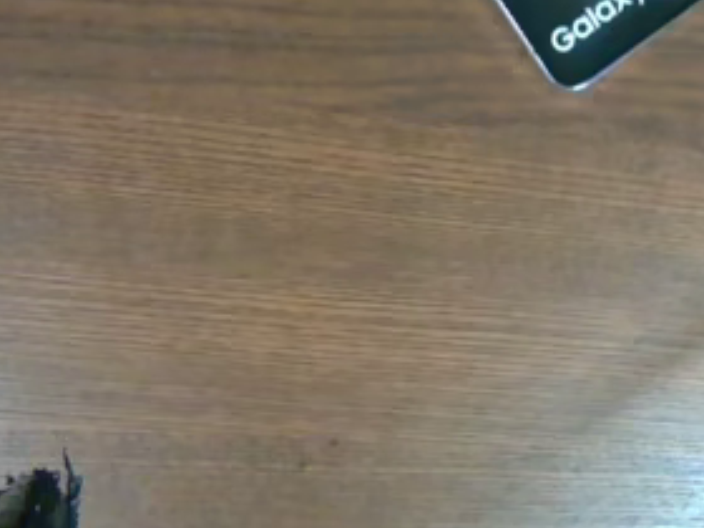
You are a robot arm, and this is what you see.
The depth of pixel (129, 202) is 9.7 inches.
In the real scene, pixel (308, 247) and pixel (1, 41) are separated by 3.9 inches, point to point.
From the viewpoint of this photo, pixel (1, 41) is 9.3 inches away.
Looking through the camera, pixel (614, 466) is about 10.3 inches away.
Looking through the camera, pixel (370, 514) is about 10.4 inches away.
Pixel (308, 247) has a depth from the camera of 9.8 inches.
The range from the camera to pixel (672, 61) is 9.3 inches.
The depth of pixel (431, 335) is 10.0 inches.
